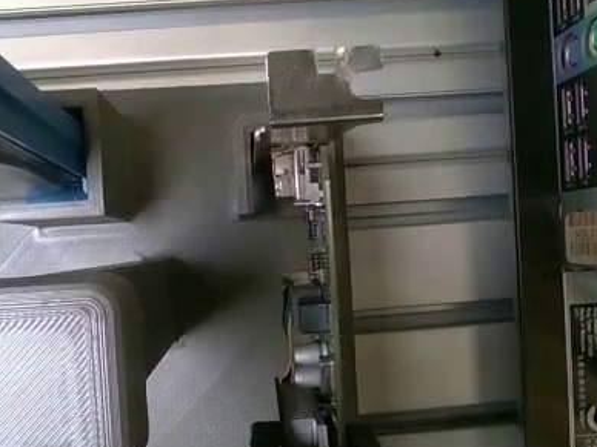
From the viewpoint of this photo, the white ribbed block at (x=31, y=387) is 7.5 cm away.
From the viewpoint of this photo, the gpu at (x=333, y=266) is 14.3 cm away.
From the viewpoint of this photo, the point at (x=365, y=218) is 22.9 cm away.
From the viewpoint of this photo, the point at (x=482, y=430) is 22.8 cm away.
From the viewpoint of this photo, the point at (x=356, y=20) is 23.1 cm away.
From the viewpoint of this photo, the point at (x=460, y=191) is 23.2 cm away.
